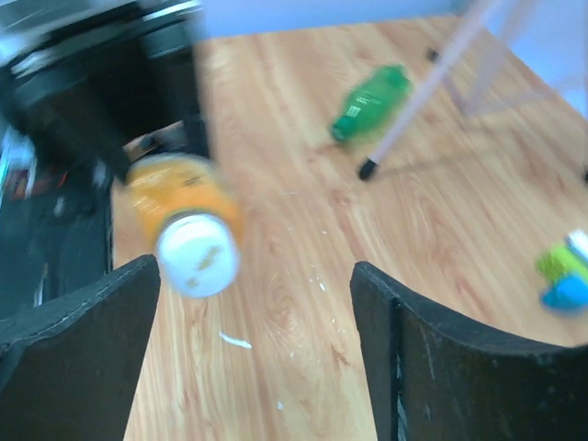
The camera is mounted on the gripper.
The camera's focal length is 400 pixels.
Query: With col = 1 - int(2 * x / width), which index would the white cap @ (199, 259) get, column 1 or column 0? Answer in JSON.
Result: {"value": "column 1"}
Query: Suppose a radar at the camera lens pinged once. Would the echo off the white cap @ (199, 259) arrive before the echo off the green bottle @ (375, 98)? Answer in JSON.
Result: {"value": "yes"}
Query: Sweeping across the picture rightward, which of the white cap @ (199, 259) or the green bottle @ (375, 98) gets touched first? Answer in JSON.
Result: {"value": "the white cap"}
